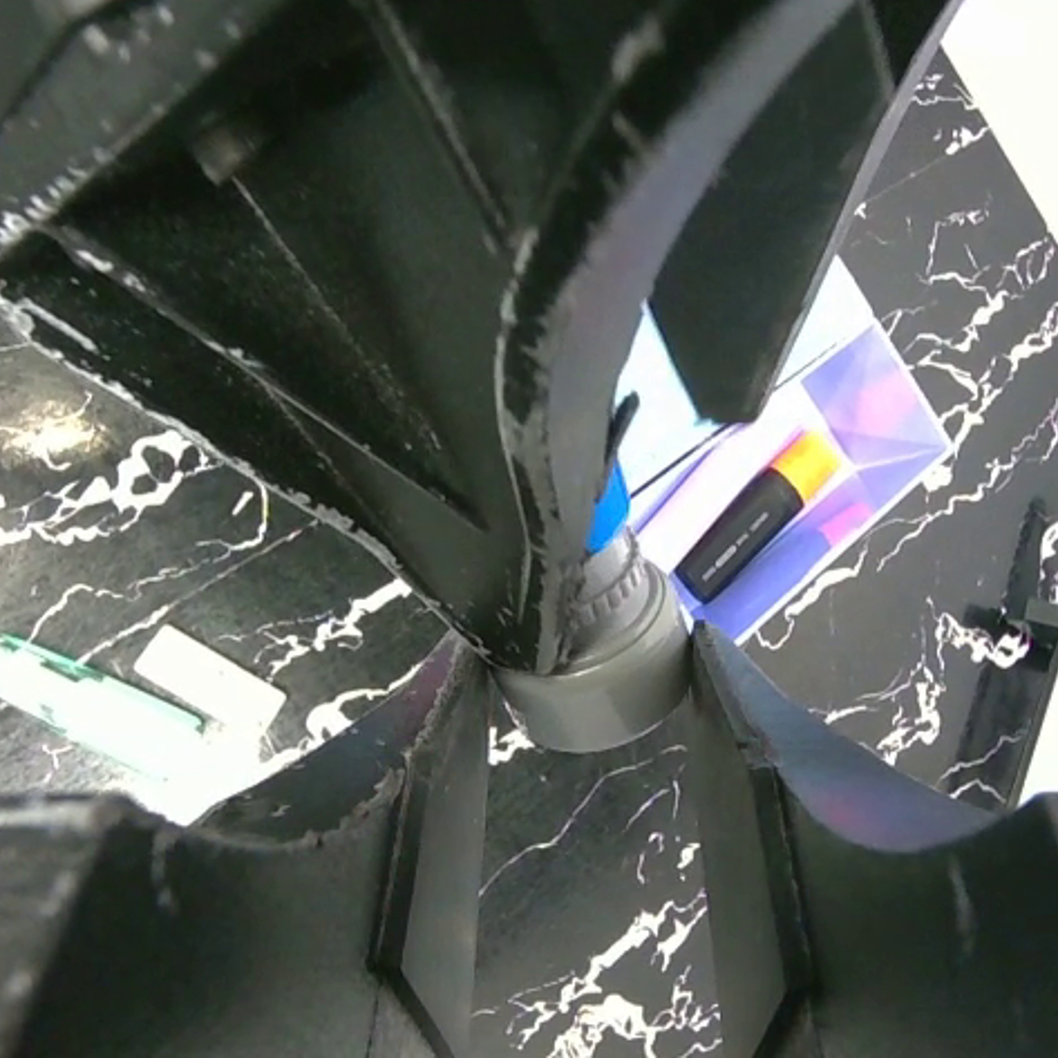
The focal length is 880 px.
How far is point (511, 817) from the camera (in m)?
0.39
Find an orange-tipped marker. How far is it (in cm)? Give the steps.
Position in the image: (770, 499)
Edges: (739, 496), (777, 534)
Span in pixels = sqrt((777 - 739)^2 + (534 - 496)^2) = 54 px
Real span ≈ 2.7 cm
Distance = focal length * real span / span in pixels = 880 * 2.7 / 54 = 44.0 cm
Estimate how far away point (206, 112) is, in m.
0.06
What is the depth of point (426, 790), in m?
0.08
